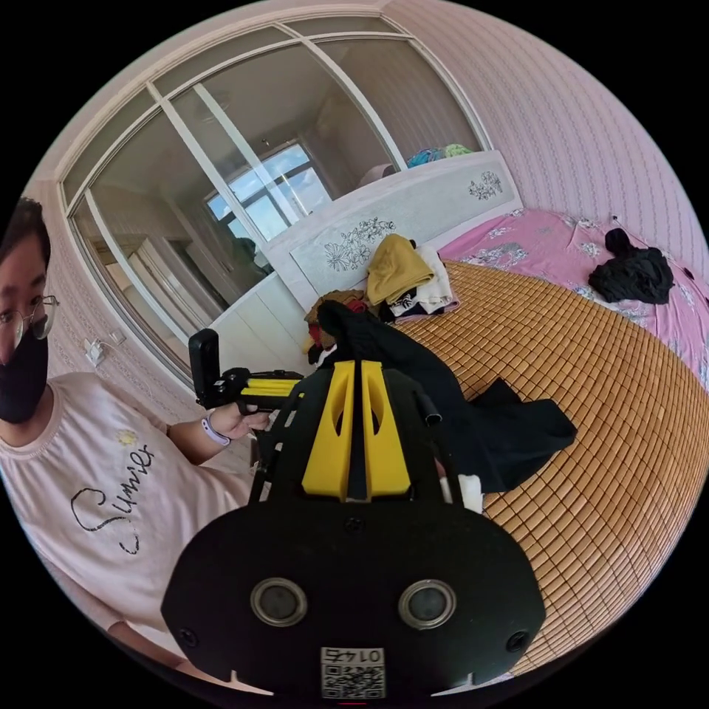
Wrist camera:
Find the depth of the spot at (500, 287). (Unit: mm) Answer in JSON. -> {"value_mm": 642}
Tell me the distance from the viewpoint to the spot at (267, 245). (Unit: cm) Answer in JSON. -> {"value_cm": 84.7}
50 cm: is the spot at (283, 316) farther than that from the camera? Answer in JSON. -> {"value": true}
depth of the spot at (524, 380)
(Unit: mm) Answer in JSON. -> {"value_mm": 386}
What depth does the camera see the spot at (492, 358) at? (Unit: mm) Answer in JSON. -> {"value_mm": 475}
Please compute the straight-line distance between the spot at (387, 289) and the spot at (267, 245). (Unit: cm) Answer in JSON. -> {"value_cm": 62.8}
